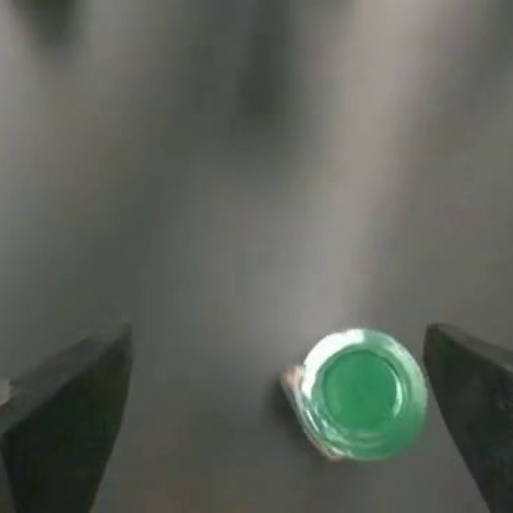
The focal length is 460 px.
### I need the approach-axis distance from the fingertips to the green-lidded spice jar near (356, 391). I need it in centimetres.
3.9

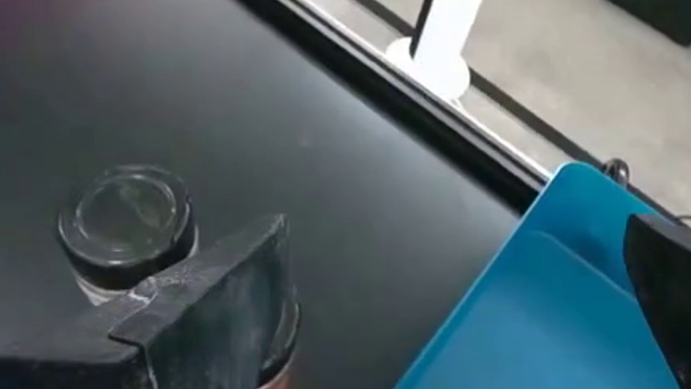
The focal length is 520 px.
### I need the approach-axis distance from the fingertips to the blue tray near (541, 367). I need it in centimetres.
14.1

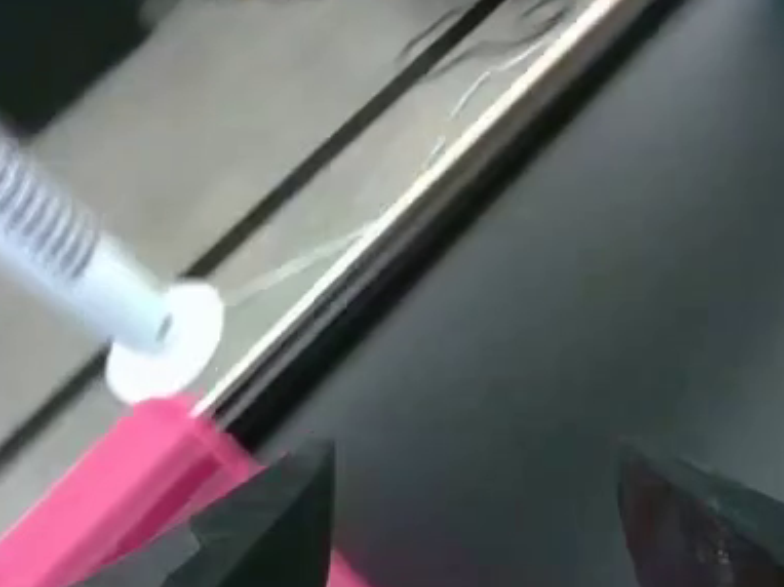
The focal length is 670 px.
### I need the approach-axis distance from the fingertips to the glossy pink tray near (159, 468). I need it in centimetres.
18.5

